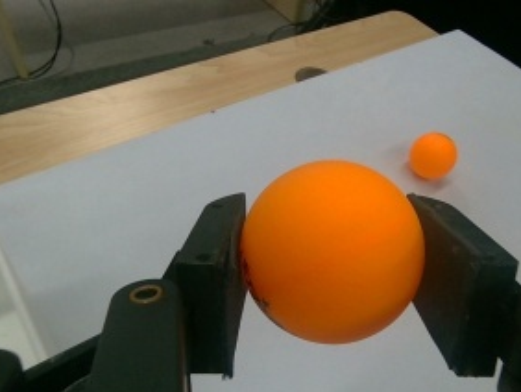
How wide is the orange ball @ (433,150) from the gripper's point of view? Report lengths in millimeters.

38 mm

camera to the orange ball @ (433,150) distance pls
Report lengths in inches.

13.4 in

